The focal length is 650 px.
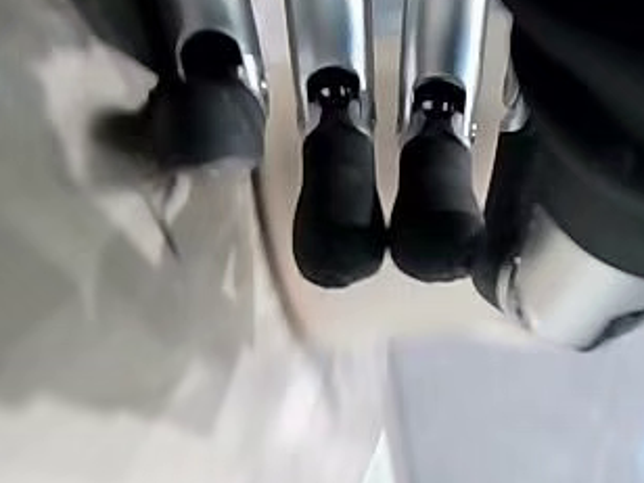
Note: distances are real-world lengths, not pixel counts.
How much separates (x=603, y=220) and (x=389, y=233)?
56mm

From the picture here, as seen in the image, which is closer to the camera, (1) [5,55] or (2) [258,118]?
(1) [5,55]

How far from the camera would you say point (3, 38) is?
91mm

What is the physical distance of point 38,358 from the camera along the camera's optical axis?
10.5 cm

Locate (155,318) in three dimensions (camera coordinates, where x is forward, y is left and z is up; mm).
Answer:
(133, 32, -15)

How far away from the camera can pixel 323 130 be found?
14.5 cm

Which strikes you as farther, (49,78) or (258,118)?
(258,118)

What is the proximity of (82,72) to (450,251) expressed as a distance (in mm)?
69

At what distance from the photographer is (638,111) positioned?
0.204ft

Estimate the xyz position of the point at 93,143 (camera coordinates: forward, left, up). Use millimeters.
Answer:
(108, 36, 16)

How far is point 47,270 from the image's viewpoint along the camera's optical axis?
0.339ft

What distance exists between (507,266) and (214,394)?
8.0 cm

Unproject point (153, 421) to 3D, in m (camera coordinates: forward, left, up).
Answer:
(0.138, 0.033, -0.035)

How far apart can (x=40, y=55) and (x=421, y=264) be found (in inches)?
2.83

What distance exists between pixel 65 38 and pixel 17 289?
0.037m

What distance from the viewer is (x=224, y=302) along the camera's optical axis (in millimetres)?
155

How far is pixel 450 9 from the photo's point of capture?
0.123 m

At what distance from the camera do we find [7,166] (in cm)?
9.3

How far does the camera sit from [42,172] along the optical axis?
99mm

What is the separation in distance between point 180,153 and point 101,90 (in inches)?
0.66
